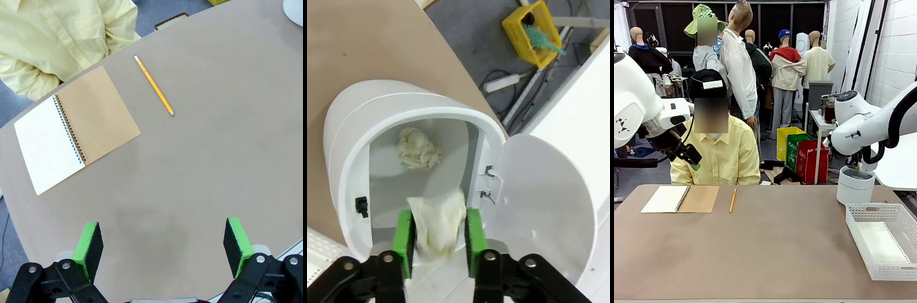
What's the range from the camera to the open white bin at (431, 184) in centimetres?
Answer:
28.0 cm.
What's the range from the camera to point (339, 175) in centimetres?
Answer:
13.7 cm.
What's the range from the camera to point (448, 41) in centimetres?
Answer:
118.7 cm.
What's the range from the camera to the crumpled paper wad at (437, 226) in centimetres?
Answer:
13.1 cm.
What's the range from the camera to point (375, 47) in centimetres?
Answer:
23.7 cm.
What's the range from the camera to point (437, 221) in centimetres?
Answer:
13.2 cm.
